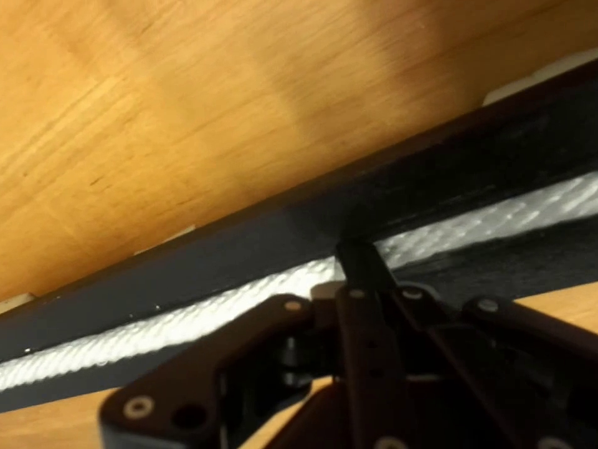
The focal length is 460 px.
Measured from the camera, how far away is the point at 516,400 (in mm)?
80

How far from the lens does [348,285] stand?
0.134m

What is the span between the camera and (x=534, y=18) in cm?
16.4

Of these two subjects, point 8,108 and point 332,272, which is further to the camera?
point 8,108

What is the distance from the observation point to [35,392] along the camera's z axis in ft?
0.944

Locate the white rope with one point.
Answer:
(144,337)

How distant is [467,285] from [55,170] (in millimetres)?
226

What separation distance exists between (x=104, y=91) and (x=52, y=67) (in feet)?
0.093

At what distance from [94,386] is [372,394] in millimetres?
241

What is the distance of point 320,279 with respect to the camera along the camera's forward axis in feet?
0.591

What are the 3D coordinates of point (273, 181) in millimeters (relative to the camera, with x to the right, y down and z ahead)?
(-13, -21, 228)

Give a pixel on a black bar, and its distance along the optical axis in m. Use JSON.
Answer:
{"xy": [251, 250], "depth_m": 0.182}

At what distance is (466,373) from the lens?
90 millimetres

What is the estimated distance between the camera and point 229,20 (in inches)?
7.36

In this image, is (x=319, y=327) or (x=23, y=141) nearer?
(x=319, y=327)

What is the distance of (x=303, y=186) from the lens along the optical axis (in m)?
0.171

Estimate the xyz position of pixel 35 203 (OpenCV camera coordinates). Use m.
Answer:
(-0.163, -0.013, 0.276)

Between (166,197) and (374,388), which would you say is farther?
(166,197)

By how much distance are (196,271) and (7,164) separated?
0.506ft
